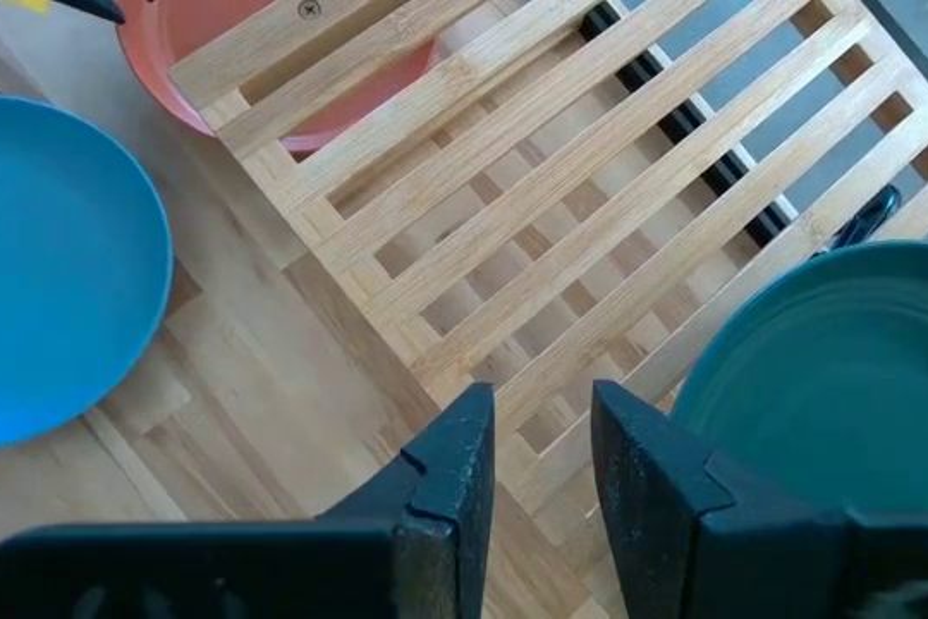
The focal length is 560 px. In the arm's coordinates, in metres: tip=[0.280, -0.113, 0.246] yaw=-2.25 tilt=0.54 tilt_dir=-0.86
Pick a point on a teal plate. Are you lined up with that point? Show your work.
Teal plate: pixel (863, 413)
Spot straight below the gripper: (495, 407)
Error right in the image: about 0.130 m
Error up in the image: about -0.002 m
Image right, in the arm's axes = (cos(yaw), sin(yaw)) = (cos(-2.25), sin(-2.25)) = (-0.628, -0.778)
Image up, in the arm's axes = (-sin(yaw), cos(yaw)) = (0.778, -0.628)
Move = error right * image right + error up * image up = 0.130 * (-0.628, -0.778) + (-0.002) * (0.778, -0.628) = (-0.083, -0.100) m
New position = tip + move = (0.280, -0.113) + (-0.083, -0.100) = (0.197, -0.213) m
Length of the move = sqrt((-0.083)^2 + (-0.100)^2) = 0.130 m
Lined up (within 0.02 m)? 0.130 >= 0.02, so no
